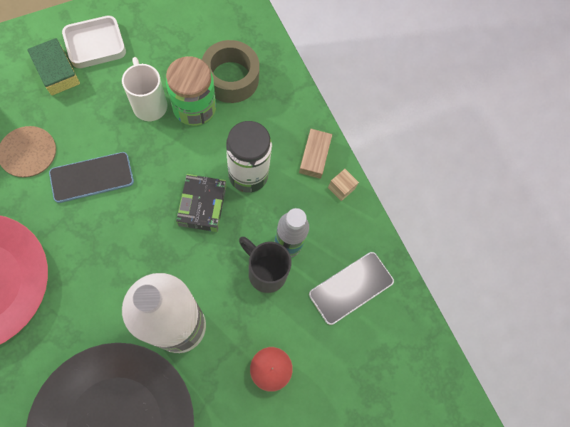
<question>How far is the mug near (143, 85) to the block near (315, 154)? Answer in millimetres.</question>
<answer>about 352 mm</answer>
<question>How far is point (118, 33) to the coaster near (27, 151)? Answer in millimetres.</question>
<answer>about 293 mm</answer>
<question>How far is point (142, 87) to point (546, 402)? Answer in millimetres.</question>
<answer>about 1380 mm</answer>
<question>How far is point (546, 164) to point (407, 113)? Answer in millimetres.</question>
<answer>about 489 mm</answer>
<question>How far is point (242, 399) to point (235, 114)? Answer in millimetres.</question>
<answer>about 522 mm</answer>
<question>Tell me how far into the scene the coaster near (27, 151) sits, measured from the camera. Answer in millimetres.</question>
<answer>about 940 mm</answer>
